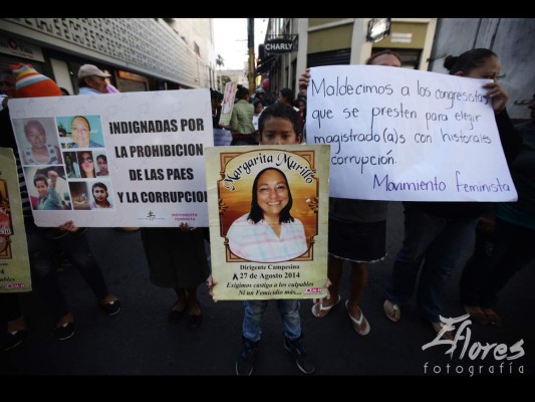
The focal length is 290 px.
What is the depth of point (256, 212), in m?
0.999
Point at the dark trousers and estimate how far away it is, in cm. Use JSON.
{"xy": [48, 264], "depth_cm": 154.2}
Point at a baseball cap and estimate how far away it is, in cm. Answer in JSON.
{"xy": [91, 71], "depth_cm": 237.7}
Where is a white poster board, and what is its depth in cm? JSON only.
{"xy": [407, 136], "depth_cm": 113.6}
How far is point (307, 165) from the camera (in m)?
0.958
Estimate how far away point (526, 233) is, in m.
1.559
